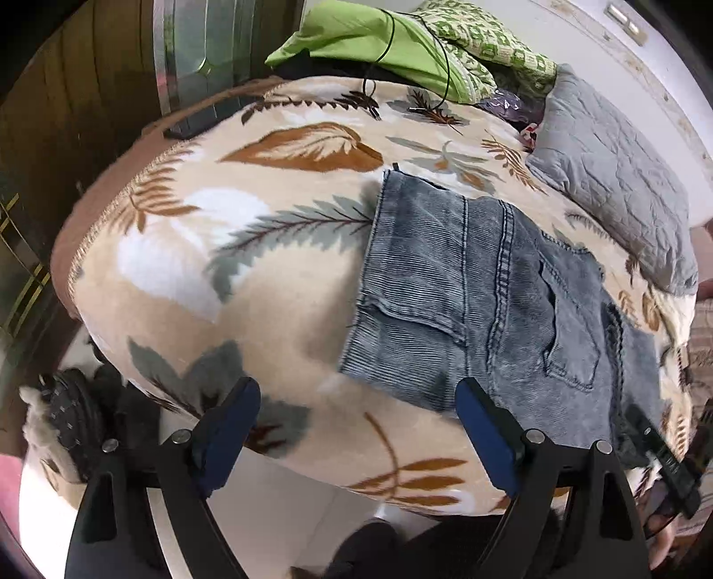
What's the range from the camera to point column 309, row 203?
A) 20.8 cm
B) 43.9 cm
A)

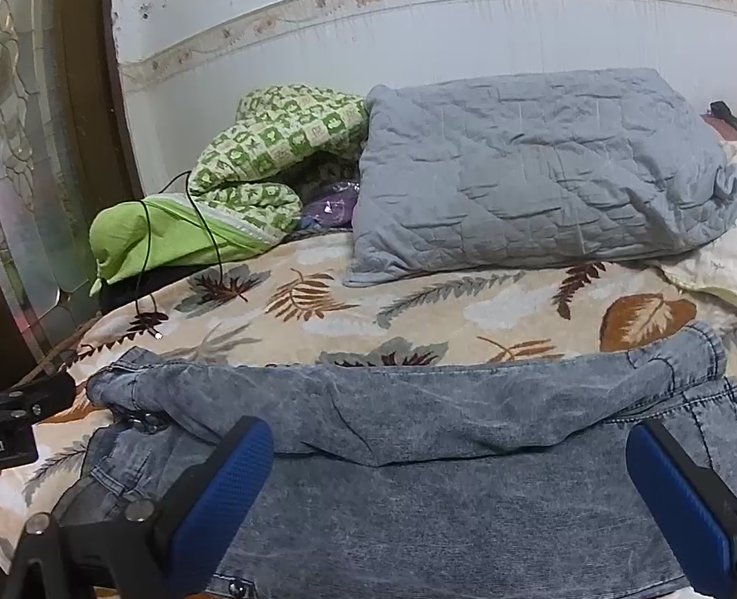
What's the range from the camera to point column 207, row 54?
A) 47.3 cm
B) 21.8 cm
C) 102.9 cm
C)

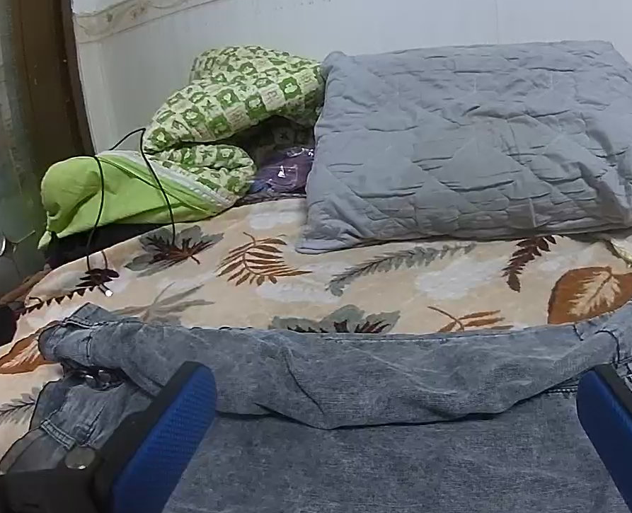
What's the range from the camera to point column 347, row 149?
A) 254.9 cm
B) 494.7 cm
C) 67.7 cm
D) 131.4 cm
C)

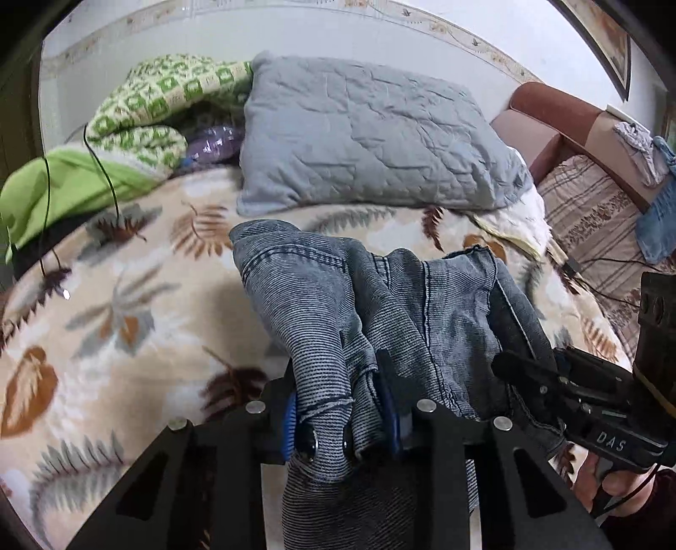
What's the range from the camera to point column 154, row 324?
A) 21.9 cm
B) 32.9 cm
A)

